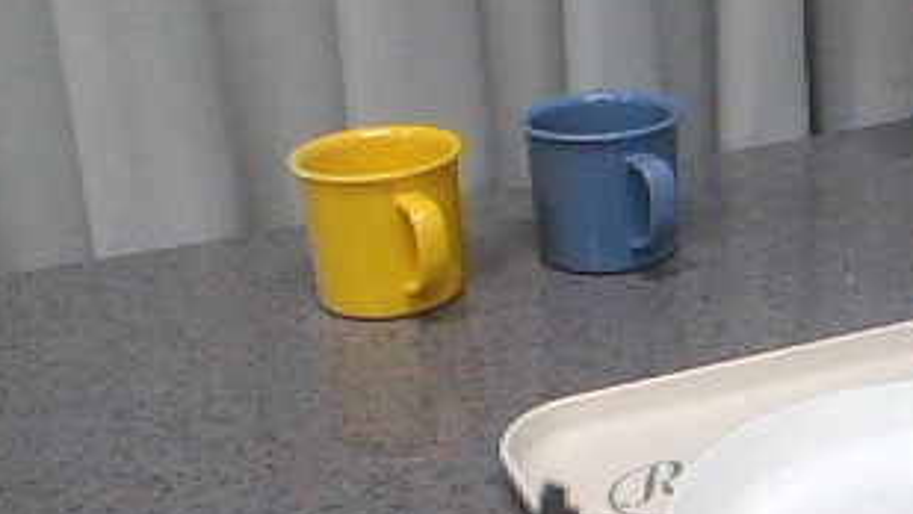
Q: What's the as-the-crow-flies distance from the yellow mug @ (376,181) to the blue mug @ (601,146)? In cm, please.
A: 10.2 cm
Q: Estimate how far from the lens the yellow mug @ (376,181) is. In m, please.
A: 0.603 m
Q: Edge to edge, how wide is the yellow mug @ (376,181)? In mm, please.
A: 66 mm
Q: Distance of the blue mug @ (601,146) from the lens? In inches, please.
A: 25.0 in
